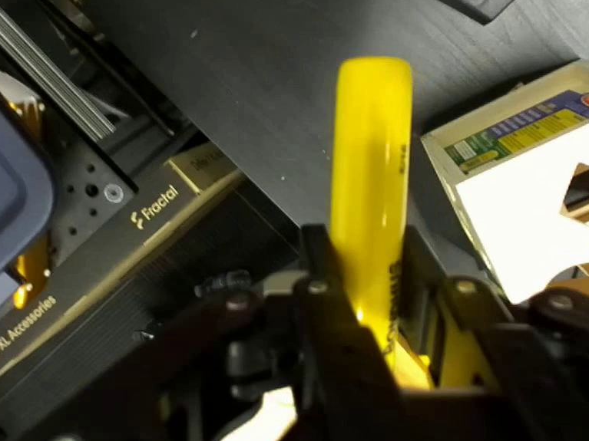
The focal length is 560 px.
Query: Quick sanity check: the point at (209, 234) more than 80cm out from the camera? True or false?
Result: True.
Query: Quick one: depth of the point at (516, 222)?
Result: 36.6cm.
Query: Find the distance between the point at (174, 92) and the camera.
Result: 48.0cm.
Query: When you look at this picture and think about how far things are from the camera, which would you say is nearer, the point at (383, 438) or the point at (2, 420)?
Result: The point at (383, 438).
